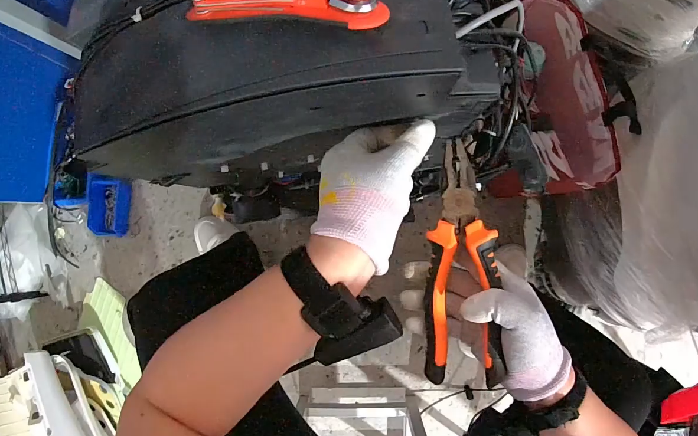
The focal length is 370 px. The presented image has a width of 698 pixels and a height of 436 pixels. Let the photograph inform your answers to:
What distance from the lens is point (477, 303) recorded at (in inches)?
9.62

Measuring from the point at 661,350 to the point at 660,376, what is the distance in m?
0.645

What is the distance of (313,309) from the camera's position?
0.232 metres

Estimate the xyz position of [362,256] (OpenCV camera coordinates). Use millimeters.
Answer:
(9, 25, 236)

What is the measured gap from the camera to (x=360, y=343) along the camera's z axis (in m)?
0.268

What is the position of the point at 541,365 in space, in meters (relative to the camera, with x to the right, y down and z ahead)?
(0.139, 0.105, 0.223)

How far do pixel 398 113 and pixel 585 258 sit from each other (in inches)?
21.13

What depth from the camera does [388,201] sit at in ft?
0.780

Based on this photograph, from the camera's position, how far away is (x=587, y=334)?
16.15 inches

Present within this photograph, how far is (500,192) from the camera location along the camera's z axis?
0.786 meters

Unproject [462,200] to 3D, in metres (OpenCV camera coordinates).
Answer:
(0.088, -0.015, 0.276)

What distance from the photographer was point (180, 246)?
0.801 m

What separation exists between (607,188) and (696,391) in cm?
35.3

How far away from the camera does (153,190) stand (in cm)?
80.7

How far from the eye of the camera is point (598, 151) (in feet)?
1.557
